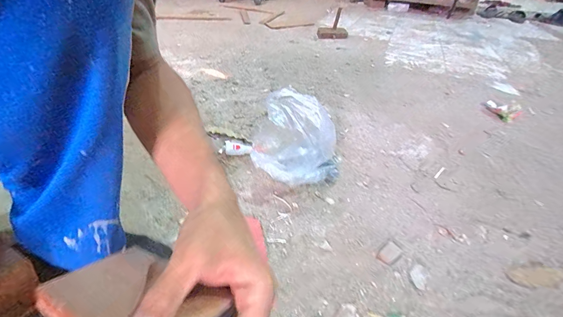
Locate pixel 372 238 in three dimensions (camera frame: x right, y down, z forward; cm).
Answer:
(16.0, 14.1, 52.6)

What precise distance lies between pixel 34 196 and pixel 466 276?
594 millimetres

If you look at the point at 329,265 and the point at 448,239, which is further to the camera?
the point at 448,239

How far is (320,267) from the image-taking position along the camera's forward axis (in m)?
0.463

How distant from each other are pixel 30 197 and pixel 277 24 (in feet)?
8.156

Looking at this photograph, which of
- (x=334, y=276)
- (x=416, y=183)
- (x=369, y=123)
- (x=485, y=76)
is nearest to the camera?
(x=334, y=276)

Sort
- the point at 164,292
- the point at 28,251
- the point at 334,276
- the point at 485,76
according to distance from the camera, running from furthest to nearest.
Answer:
1. the point at 485,76
2. the point at 334,276
3. the point at 28,251
4. the point at 164,292

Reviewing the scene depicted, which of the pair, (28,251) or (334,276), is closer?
(28,251)

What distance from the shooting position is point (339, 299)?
41.8 cm

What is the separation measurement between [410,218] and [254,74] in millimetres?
875

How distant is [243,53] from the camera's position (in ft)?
4.787

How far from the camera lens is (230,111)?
924mm

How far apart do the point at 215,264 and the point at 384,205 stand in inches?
18.84

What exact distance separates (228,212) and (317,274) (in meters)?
0.268

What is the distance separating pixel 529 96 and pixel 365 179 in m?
1.447

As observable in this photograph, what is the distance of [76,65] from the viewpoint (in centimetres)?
24.9

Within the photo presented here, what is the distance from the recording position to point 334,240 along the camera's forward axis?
51.3 centimetres

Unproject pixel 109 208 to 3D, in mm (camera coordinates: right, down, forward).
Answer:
(-177, 51, 300)

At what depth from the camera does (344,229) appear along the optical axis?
1.770 ft

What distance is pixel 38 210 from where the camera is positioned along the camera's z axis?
308 mm

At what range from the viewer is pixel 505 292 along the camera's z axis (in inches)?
17.92

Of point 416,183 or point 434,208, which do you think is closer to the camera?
point 434,208

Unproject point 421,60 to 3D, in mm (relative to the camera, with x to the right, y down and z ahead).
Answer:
(846, -593, 1814)
